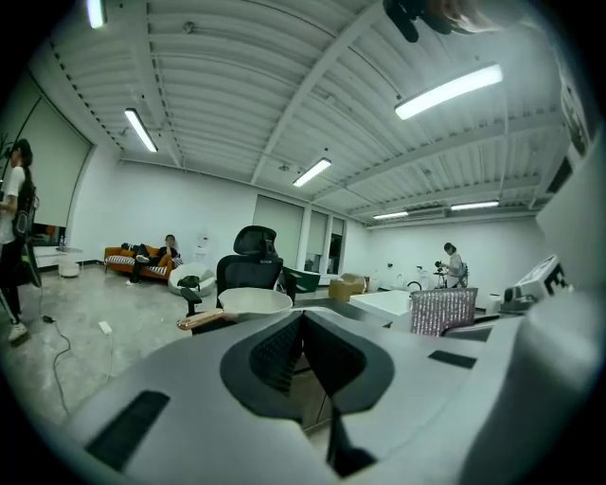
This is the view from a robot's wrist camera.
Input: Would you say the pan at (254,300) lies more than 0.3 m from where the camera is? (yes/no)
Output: yes
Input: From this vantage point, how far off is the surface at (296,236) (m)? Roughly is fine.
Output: approx. 4.6 m
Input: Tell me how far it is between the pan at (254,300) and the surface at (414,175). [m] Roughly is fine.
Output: approx. 3.6 m
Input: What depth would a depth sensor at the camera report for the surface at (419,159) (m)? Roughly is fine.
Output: approx. 1.7 m
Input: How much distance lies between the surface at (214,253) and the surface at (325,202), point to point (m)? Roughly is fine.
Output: approx. 3.7 m
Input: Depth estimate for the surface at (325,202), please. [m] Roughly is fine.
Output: approx. 4.7 m
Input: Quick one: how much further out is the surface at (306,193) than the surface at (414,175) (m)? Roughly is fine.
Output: approx. 1.9 m
